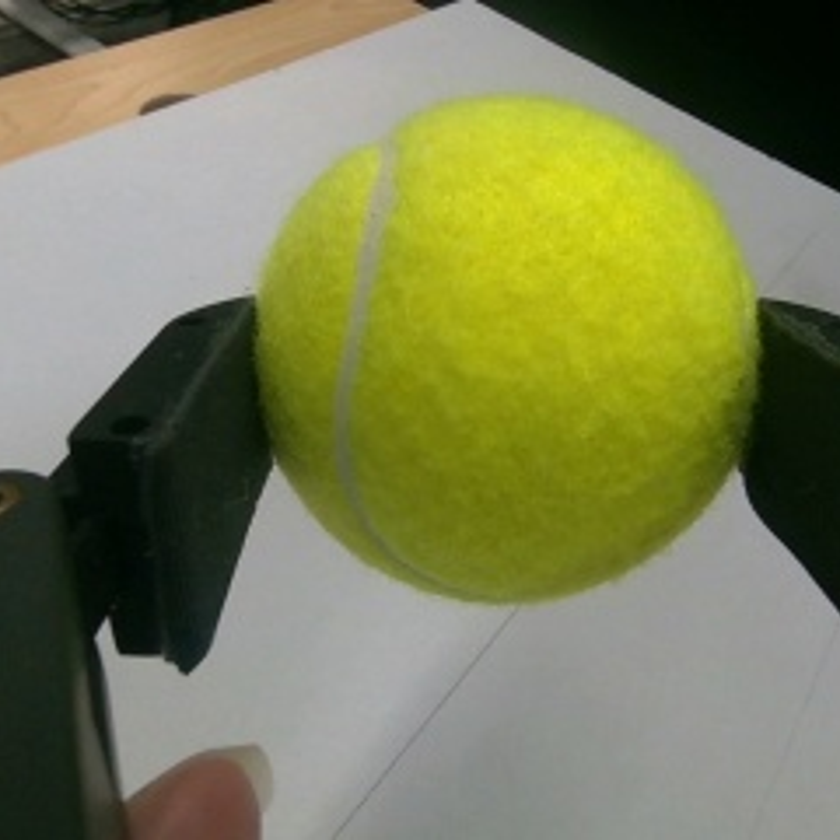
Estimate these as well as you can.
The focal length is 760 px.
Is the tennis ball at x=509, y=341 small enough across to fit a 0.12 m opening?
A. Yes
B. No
A.
